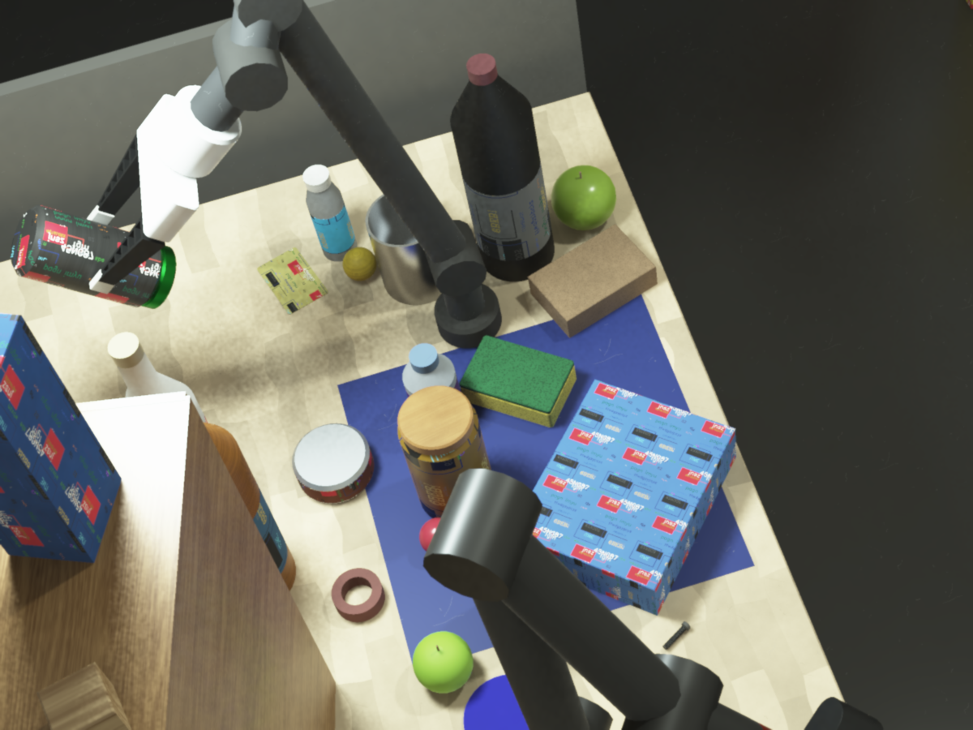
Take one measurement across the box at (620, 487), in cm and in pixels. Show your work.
Actual size: about 16.8 cm
Opposite edges: (553, 454), (700, 527)
Size in the image = sqrt((700 - 553)^2 + (527 - 454)^2) = 164 px
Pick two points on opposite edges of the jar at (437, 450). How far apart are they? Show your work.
Actual size: about 8.0 cm
Opposite edges: (406, 461), (482, 436)
Size in the image = sqrt((482 - 406)^2 + (461 - 436)^2) = 80 px
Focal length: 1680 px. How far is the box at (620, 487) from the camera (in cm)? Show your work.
Depth = focal length * actual size / size in the image = 1680 * 16.8 / 164 = 172.1 cm
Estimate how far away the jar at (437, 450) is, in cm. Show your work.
Depth = focal length * actual size / size in the image = 1680 * 8.0 / 80 = 168.0 cm
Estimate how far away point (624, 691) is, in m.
1.222
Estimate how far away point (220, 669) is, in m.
1.266
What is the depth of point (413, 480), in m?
1.735
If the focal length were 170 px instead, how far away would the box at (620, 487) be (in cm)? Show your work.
Depth = focal length * actual size / size in the image = 170 * 16.8 / 164 = 17.4 cm
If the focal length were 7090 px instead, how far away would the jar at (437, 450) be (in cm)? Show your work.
Depth = focal length * actual size / size in the image = 7090 * 8.0 / 80 = 709.0 cm
